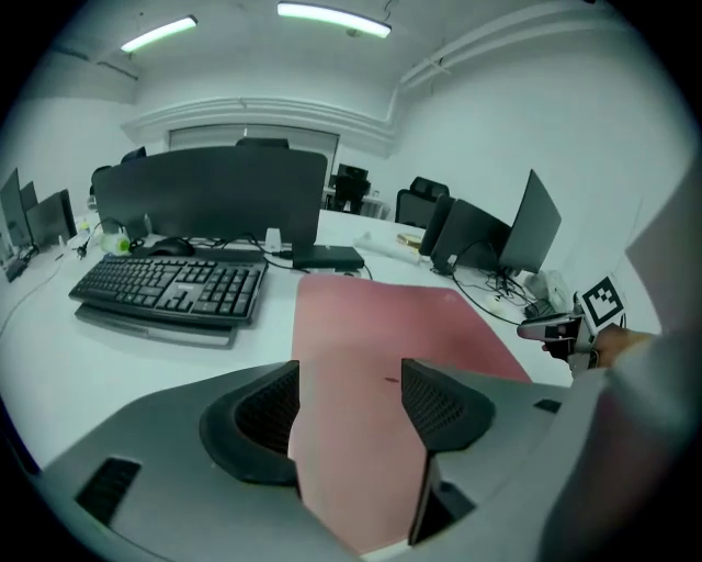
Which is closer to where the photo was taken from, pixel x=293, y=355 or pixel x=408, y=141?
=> pixel x=293, y=355
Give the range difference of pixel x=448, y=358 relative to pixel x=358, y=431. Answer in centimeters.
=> approx. 10.5 centimetres
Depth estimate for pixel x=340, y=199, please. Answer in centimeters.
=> approx. 240.1 centimetres
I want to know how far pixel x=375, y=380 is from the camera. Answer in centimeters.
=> approx. 19.4 centimetres
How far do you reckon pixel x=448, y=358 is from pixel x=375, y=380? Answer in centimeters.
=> approx. 14.1 centimetres
